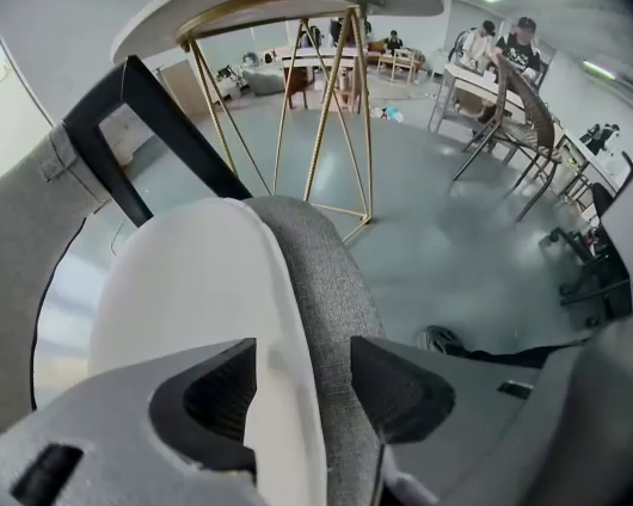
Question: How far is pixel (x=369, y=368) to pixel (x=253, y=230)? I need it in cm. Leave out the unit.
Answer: 10.9

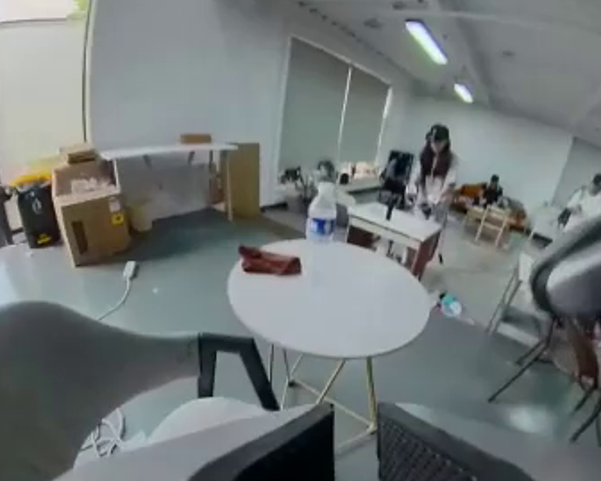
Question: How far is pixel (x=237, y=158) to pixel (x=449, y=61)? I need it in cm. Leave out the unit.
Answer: 356.4

